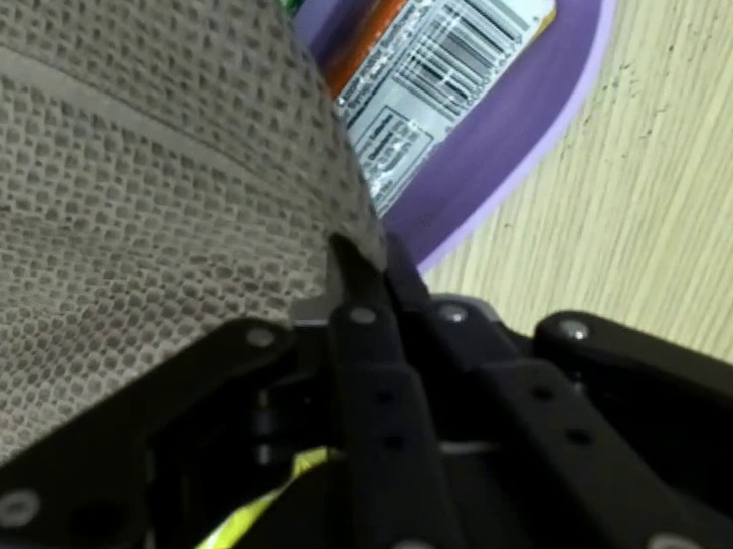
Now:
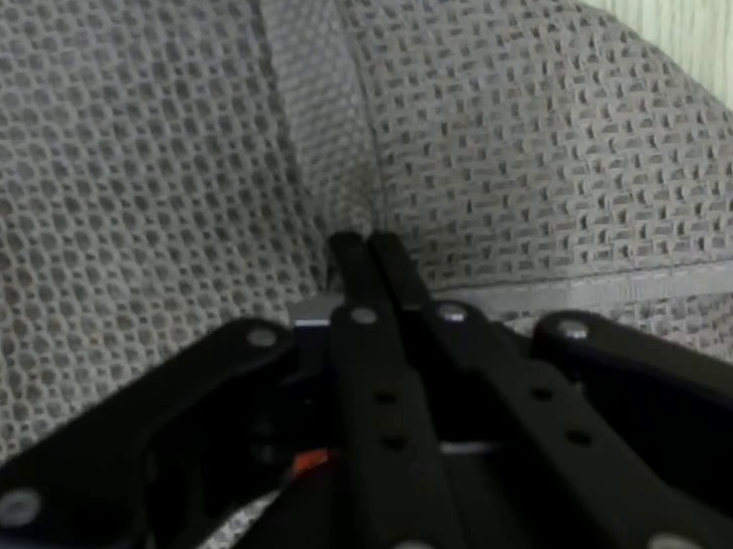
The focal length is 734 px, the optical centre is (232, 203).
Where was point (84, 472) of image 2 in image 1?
on the gripper
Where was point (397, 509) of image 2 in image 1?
on the gripper
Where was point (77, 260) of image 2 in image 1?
out of view
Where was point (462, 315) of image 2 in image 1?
on the gripper
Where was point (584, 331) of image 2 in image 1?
on the gripper
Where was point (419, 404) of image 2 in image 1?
on the gripper
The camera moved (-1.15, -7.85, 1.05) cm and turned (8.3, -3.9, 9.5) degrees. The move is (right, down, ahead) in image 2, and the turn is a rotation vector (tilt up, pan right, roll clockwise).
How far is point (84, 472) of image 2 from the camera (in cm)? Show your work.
Same point in image 1: it moves with the camera, so can't triangulate
Estimated depth ≈ 8.9 cm
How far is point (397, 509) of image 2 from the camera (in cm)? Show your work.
Same point in image 1: it moves with the camera, so can't triangulate
Estimated depth ≈ 7.6 cm
